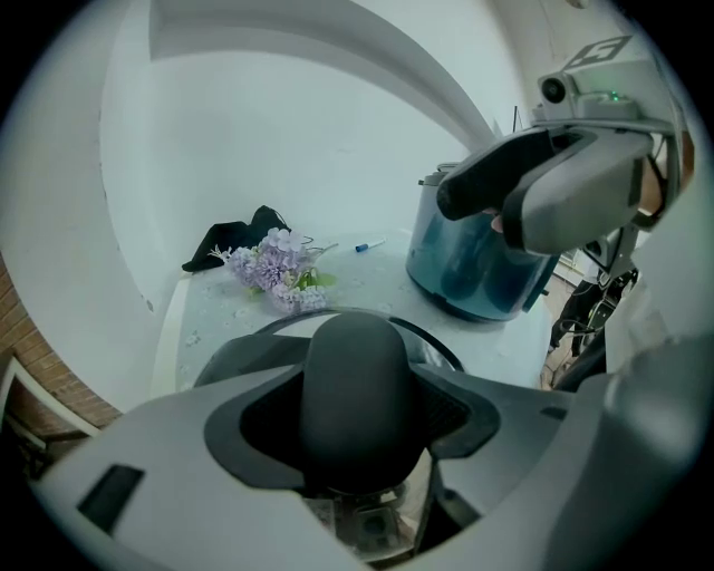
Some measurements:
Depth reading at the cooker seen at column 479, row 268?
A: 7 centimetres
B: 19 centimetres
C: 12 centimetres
B
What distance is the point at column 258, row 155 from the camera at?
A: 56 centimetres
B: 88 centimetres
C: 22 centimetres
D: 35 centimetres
D
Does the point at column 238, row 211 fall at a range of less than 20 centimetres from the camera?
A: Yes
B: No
B
